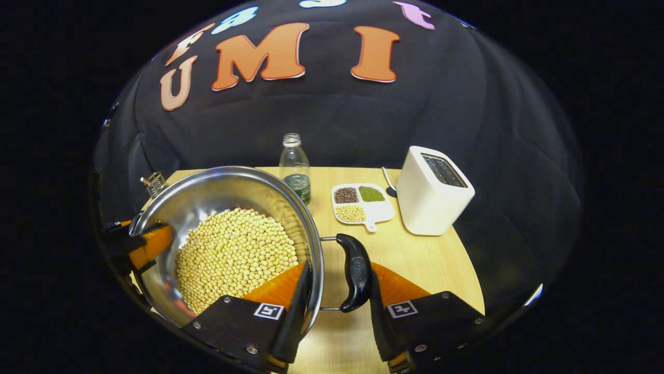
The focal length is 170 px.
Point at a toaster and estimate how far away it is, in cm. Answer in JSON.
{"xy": [434, 187], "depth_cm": 27.3}
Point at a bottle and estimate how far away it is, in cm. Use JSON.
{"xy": [293, 161], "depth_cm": 29.1}
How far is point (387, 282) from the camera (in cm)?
9.3
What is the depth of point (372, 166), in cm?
74.4
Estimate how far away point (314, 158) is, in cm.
69.2
